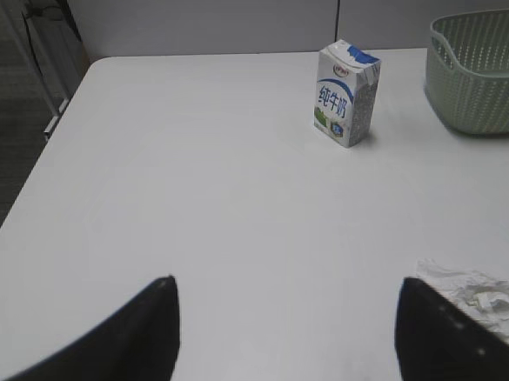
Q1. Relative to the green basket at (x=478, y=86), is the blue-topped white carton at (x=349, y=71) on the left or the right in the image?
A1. Left.

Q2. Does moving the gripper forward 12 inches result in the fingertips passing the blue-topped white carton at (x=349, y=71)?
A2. No.

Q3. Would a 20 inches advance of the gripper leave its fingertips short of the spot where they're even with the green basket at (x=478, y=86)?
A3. No.

